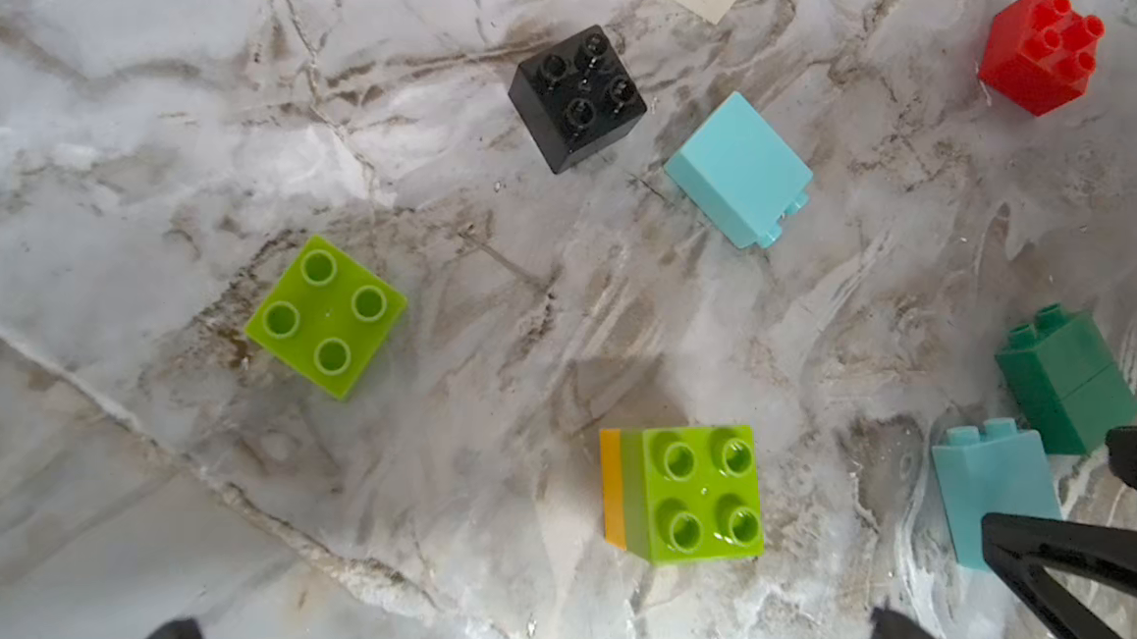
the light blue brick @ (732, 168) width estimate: 39 millimeters
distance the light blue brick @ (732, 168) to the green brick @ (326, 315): 136 millimeters
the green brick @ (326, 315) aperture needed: 31 millimeters
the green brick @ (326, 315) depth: 178 millimeters
